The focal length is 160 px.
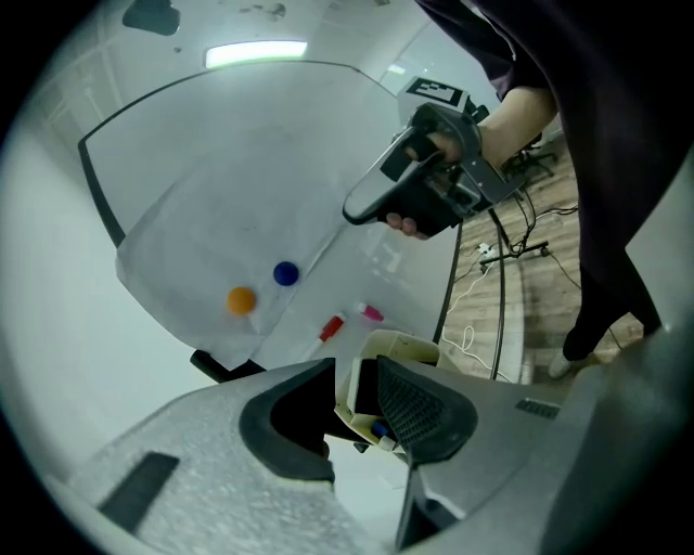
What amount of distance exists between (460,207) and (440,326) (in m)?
0.261

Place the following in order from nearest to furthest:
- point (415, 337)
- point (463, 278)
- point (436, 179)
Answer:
point (436, 179), point (415, 337), point (463, 278)

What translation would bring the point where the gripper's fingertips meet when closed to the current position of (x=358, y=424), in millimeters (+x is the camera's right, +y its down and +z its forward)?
(1, 102, 27)

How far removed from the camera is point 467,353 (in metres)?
0.998

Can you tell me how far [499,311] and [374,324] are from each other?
133.0 centimetres

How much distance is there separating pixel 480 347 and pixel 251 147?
59.16 inches

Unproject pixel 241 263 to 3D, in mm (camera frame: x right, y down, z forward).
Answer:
(-126, -15, 169)

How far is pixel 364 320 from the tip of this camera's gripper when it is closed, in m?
0.123

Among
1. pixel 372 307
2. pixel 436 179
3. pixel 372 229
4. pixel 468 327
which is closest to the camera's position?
pixel 436 179

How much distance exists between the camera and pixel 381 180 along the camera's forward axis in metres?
0.129

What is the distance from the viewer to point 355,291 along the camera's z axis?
0.770 feet

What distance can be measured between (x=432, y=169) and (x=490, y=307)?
1419 mm

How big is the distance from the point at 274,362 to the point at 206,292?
0.364ft

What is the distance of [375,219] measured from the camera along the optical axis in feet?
0.552

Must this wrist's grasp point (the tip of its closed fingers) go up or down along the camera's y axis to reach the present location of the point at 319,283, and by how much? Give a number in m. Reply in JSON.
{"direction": "up", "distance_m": 0.045}

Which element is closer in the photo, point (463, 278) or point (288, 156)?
point (288, 156)

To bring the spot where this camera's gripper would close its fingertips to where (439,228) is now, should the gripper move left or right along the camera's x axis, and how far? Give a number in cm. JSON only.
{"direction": "right", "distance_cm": 9.2}

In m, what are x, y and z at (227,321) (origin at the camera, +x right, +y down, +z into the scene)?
(-0.133, 0.049, 0.150)

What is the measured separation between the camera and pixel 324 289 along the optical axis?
0.702 feet

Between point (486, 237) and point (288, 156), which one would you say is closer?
point (288, 156)

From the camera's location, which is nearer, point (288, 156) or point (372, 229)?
point (288, 156)

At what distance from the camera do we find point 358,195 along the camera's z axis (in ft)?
0.455

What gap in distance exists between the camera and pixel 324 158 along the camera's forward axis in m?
0.263

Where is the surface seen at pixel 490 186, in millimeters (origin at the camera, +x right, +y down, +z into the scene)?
(127, -82, 110)

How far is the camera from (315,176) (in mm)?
218

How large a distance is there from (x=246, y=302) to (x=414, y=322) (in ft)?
0.881

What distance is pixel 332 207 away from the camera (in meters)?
0.227
